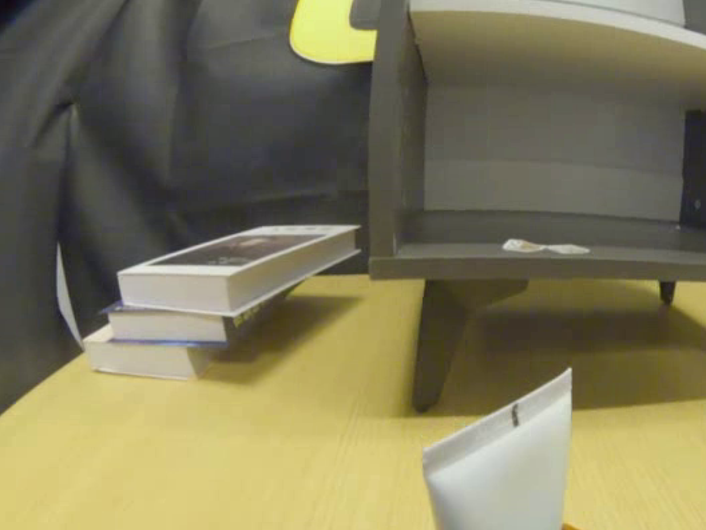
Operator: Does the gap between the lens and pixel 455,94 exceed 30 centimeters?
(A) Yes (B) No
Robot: A
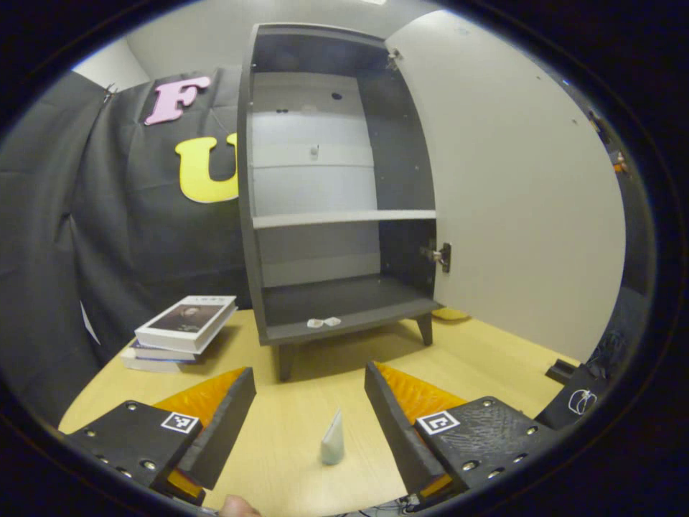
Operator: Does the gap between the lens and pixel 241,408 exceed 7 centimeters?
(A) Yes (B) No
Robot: A
